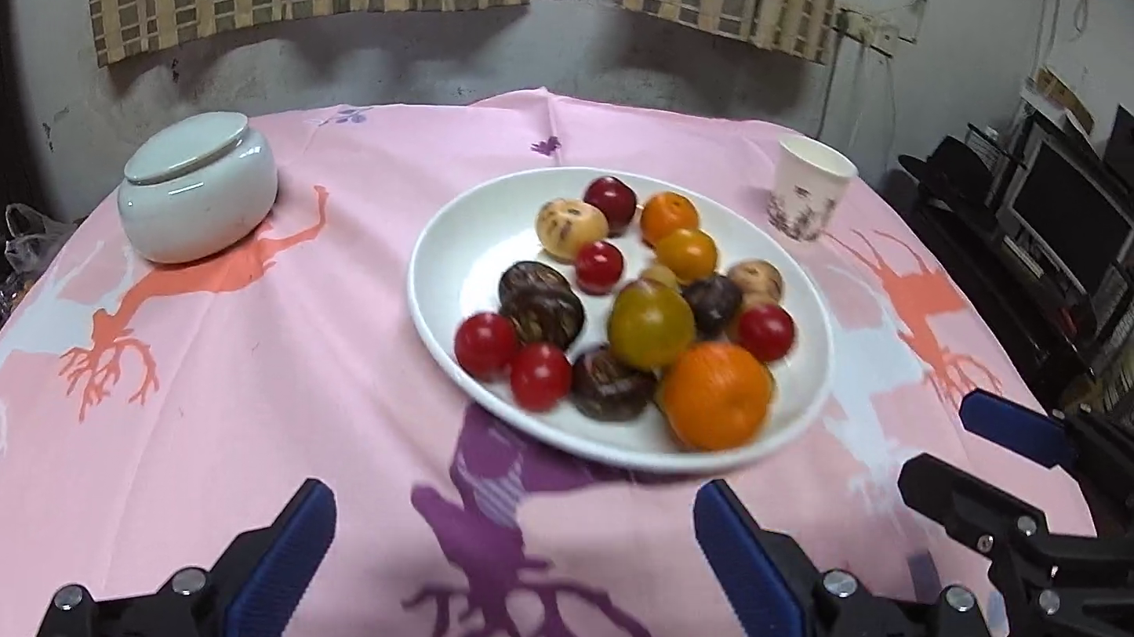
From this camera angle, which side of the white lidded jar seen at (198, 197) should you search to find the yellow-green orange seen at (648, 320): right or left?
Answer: right
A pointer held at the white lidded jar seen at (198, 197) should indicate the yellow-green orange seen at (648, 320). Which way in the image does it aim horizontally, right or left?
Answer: right
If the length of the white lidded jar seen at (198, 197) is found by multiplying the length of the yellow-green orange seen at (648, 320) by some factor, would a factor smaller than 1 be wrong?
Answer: yes
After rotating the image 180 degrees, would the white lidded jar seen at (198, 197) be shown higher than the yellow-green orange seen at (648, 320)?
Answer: no
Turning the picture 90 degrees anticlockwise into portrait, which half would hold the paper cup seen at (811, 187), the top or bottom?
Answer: top
